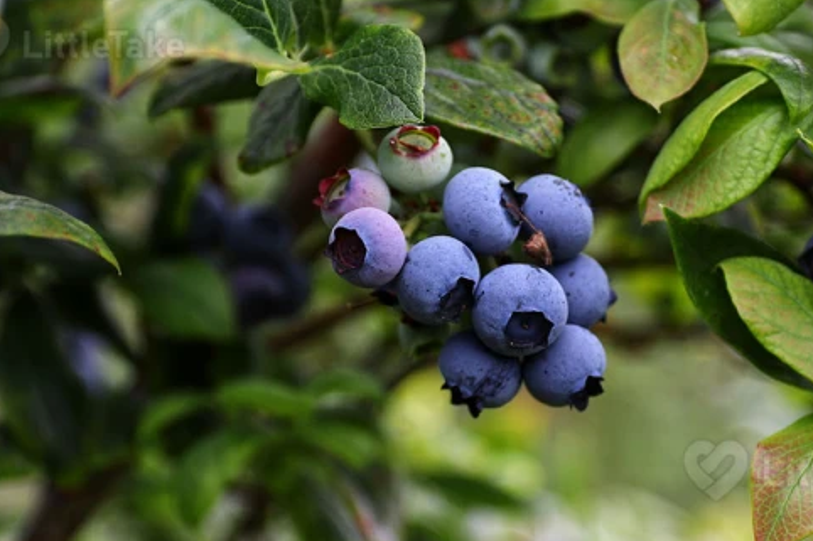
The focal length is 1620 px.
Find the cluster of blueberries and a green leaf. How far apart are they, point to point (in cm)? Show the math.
Cluster of blueberries: at (456, 277), depth ≈ 26.8 cm
Green leaf: at (2, 218), depth ≈ 25.8 cm
Gap in the image plane ≈ 7.3 cm
Depth gap = 26.8 - 25.8 = 1.0 cm
Total distance = √(gap in the image plane² + depth gap²) = √(7.3² + 1.0²) = 7.4 cm
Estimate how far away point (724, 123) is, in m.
0.29
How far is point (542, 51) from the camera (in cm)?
34.1
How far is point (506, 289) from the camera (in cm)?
26.7
